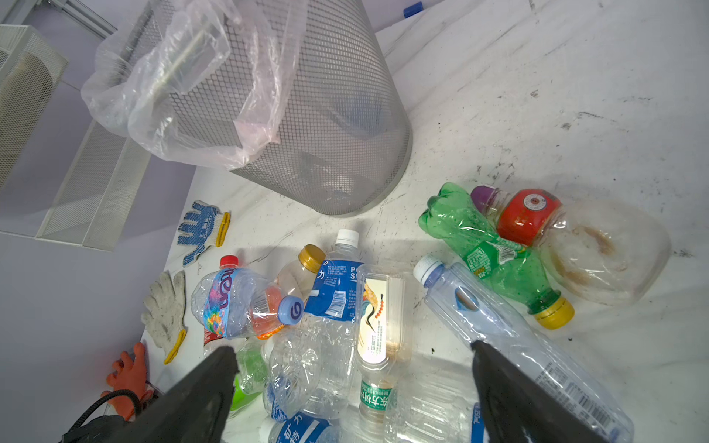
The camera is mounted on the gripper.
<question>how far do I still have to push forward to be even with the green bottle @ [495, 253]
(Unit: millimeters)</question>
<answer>Roughly 142 mm.</answer>
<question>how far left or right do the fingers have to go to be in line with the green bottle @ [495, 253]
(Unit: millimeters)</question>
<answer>Right by 147 mm.</answer>
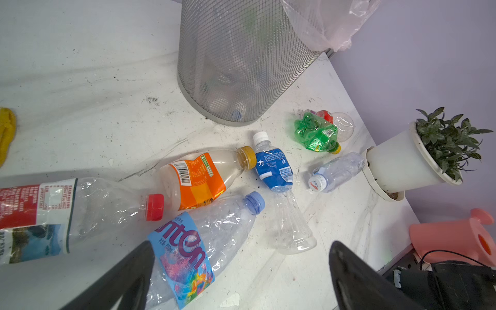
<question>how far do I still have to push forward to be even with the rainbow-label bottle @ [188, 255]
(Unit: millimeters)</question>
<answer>Roughly 63 mm.</answer>
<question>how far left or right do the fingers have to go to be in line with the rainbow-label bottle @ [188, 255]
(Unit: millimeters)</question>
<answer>Left by 59 mm.</answer>
